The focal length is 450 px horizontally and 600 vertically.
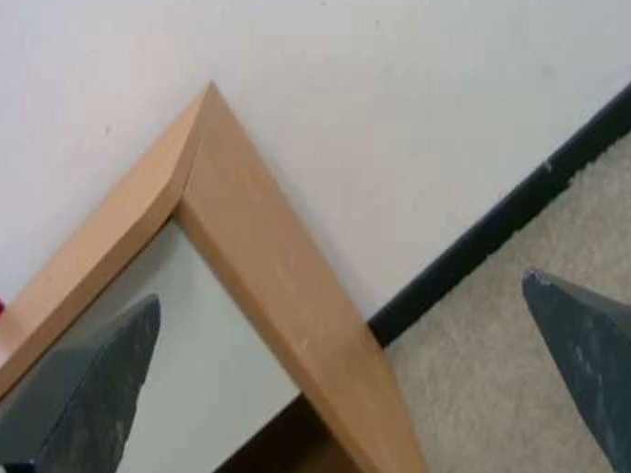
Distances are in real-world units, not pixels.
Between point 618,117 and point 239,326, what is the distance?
0.732m

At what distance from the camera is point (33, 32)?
58.1cm

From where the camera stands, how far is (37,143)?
621 millimetres

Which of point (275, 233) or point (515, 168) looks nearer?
point (275, 233)

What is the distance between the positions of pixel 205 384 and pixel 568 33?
67.8 cm

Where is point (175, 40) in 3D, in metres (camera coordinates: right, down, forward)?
(-0.191, -0.201, 0.613)

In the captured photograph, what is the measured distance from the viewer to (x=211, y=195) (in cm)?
36.4

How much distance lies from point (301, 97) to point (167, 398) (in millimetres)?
406

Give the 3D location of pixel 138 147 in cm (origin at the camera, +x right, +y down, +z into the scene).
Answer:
(-25.5, -9.7, 64.5)

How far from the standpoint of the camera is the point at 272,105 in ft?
2.173

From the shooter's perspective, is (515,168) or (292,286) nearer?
(292,286)

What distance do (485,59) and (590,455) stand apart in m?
0.438

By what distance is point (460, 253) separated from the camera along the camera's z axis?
0.802 m

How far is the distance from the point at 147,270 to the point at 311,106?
40.5 centimetres

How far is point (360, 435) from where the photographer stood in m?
0.409

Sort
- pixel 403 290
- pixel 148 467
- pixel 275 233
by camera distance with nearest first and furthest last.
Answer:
pixel 148 467 < pixel 275 233 < pixel 403 290

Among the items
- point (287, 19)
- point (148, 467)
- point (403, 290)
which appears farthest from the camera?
point (403, 290)

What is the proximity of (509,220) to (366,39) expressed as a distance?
1.165ft

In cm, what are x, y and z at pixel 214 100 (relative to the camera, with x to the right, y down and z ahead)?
(-12.7, -12.8, 56.7)

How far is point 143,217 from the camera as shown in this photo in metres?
0.289

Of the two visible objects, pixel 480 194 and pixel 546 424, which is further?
pixel 480 194

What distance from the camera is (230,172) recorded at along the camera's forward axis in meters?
0.452

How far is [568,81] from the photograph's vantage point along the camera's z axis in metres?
0.735
